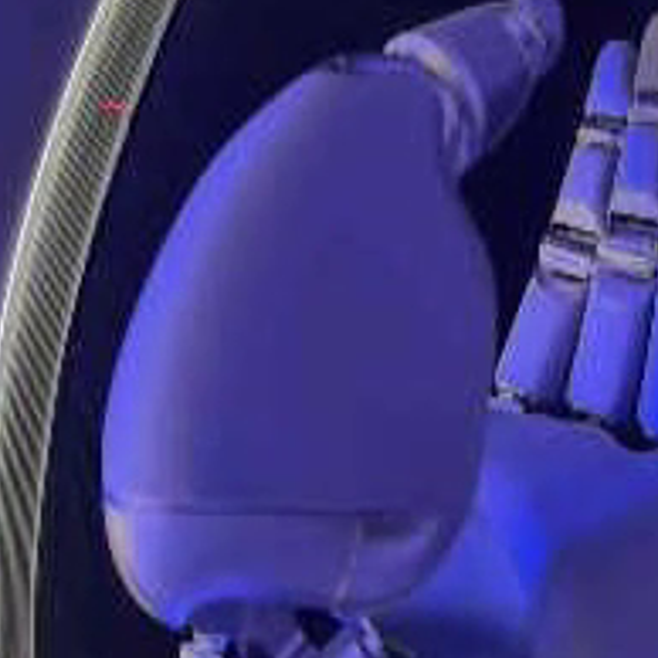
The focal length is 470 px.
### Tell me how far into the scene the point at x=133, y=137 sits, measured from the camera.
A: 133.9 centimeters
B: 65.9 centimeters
A: 133.9 centimeters

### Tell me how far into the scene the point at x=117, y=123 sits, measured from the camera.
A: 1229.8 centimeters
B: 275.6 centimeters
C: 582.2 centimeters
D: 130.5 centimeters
D: 130.5 centimeters

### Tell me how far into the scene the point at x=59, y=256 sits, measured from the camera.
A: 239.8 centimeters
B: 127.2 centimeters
B: 127.2 centimeters

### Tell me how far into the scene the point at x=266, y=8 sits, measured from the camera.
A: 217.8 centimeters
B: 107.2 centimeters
B: 107.2 centimeters

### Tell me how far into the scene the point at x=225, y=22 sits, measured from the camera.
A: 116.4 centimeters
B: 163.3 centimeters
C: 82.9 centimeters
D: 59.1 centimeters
A: 116.4 centimeters

